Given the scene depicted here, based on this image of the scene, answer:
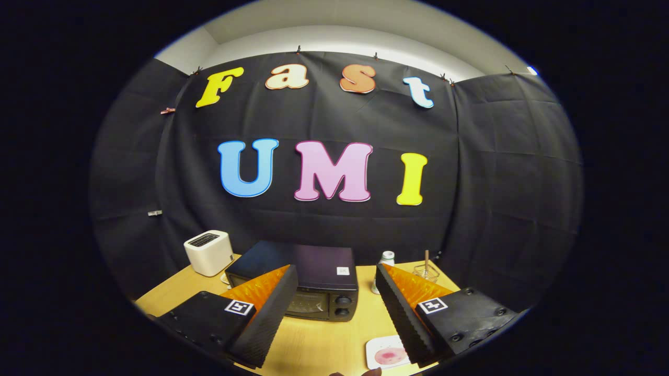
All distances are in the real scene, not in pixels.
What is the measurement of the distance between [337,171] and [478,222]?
89.7 centimetres

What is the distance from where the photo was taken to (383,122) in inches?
31.32

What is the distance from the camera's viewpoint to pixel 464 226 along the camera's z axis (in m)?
0.85

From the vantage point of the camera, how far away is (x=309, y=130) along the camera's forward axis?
29.77 inches

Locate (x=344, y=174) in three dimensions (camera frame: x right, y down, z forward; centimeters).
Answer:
(2.6, -11.0, 80.1)

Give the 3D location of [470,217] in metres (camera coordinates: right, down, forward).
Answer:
(0.802, 0.159, 0.817)

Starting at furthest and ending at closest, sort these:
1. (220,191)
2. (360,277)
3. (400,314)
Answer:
1. (220,191)
2. (360,277)
3. (400,314)

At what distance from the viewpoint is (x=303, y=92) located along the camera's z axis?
72.1 cm

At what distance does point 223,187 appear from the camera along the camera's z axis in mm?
736

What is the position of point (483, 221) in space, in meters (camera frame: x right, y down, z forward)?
(0.848, 0.180, 0.726)

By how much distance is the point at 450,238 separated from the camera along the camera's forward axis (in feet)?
3.04

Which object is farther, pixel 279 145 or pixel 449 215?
pixel 449 215

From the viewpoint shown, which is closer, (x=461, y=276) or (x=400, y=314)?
(x=400, y=314)

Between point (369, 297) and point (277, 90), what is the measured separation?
1148 mm

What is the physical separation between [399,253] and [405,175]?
0.51 m

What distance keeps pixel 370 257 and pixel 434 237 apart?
43.4 centimetres

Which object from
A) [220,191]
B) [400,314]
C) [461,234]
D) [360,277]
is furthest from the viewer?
[461,234]

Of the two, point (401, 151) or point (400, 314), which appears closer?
point (400, 314)

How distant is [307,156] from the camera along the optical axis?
0.77 metres

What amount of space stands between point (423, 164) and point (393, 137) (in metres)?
0.24

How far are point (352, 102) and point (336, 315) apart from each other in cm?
99.4

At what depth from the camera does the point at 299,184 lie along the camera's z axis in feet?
2.57

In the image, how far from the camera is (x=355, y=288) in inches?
12.52
